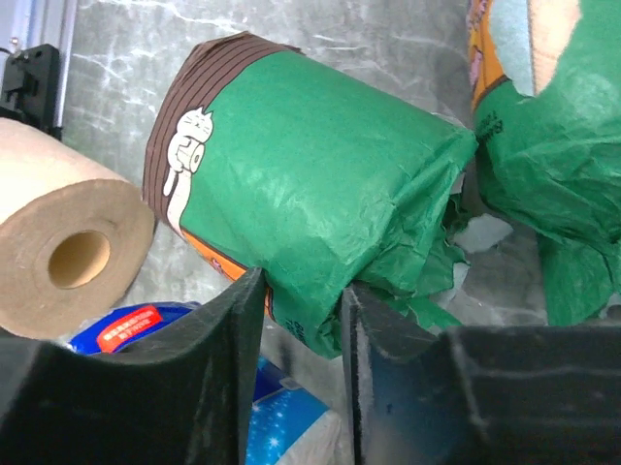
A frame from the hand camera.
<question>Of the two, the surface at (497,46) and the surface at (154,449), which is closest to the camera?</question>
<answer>the surface at (154,449)</answer>
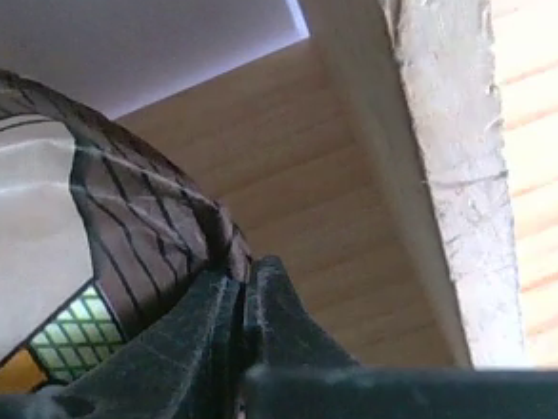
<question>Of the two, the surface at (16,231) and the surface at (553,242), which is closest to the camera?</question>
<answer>the surface at (16,231)</answer>
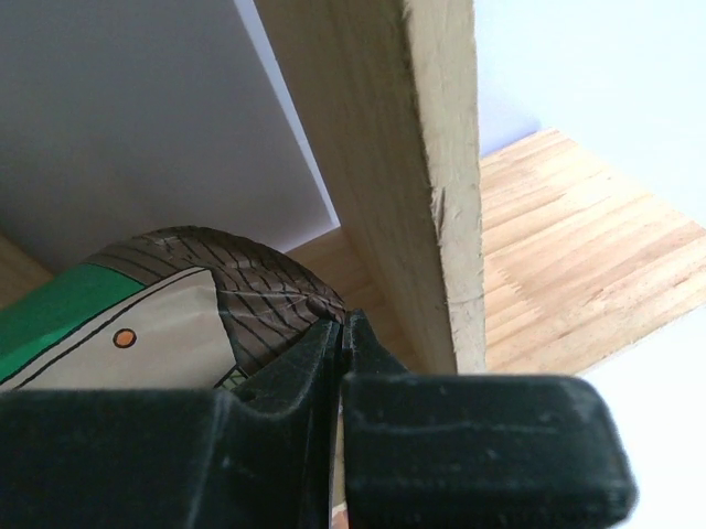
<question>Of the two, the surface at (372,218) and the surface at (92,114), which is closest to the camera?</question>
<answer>the surface at (372,218)</answer>
